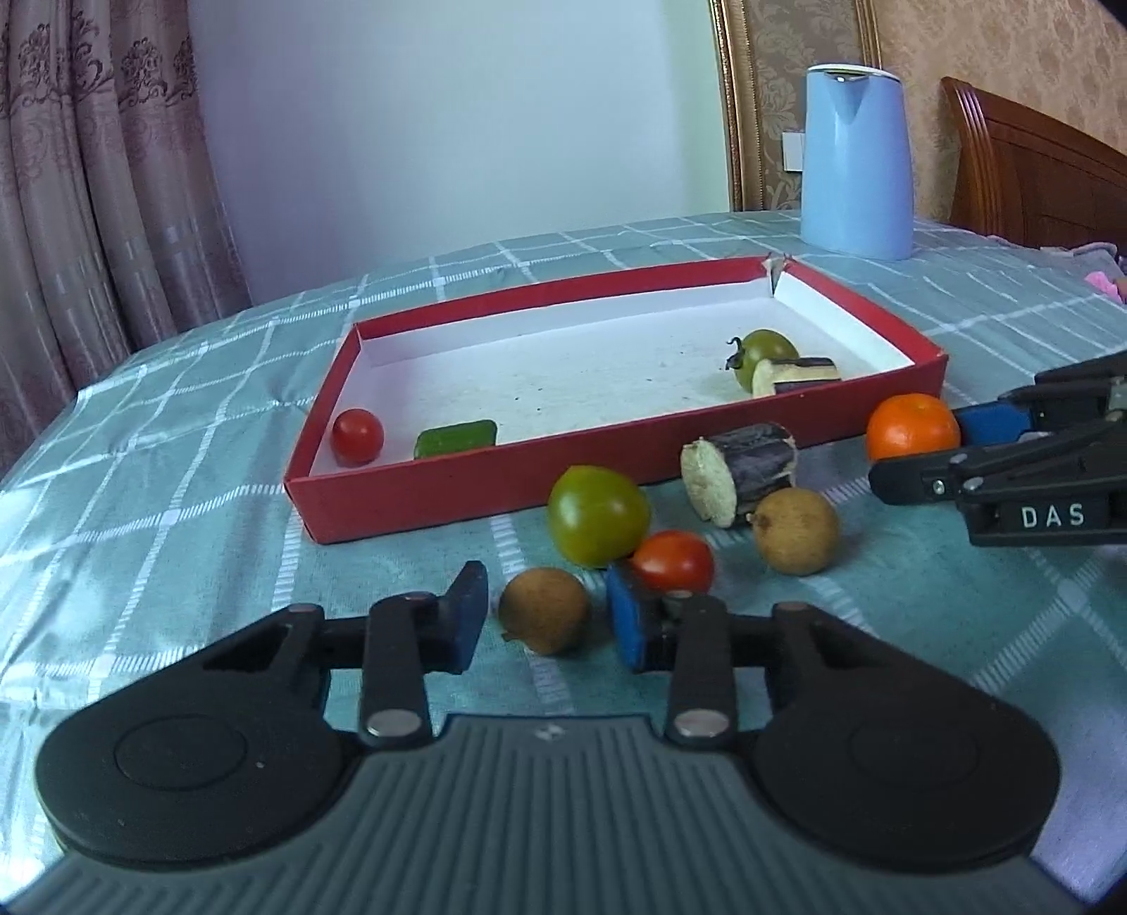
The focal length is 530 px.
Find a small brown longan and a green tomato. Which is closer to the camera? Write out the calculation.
Small brown longan: at (544, 609), depth ≈ 14.0 cm
Green tomato: at (596, 516), depth ≈ 16.6 cm
Compare the depths: 14.0 < 16.6
Answer: small brown longan
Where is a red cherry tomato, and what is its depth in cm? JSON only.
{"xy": [673, 560], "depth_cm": 14.9}
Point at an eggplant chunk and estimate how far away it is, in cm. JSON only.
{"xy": [740, 471], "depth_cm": 16.8}
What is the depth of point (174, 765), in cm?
4.2
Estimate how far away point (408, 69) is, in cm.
92.5
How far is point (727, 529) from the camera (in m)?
0.18
